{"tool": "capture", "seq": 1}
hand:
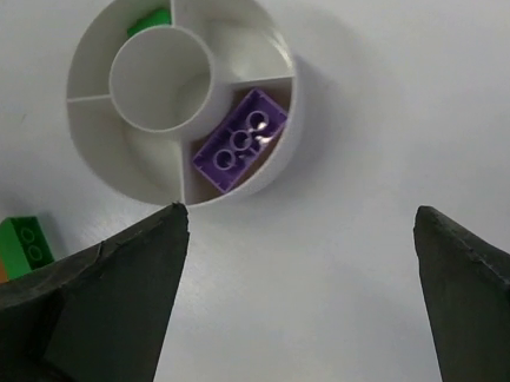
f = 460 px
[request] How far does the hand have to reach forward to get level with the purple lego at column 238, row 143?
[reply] 0.117 meters or so.
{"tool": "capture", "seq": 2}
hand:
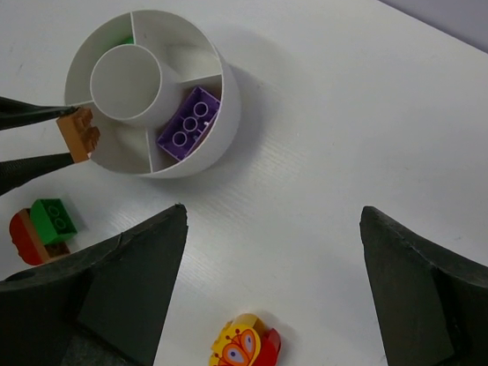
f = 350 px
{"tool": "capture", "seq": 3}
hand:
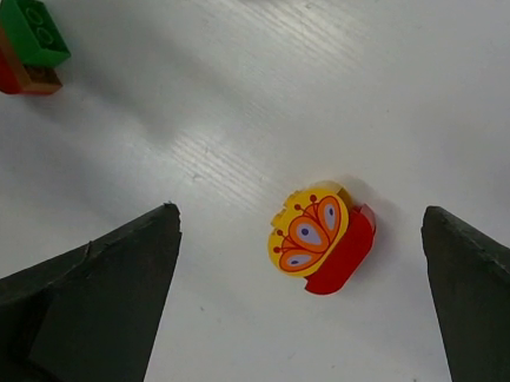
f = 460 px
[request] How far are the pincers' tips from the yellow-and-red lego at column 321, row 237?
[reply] Around 0.151 meters, I'd say.
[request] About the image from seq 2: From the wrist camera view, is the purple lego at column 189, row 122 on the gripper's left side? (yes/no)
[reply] yes
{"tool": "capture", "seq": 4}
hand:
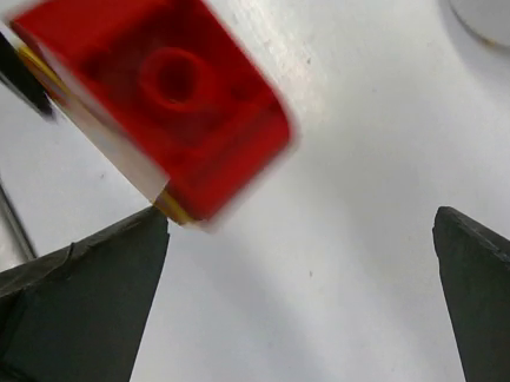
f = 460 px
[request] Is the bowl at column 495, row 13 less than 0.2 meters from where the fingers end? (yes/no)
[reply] no
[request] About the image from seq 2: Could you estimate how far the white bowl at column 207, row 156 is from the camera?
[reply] Around 0.321 meters.
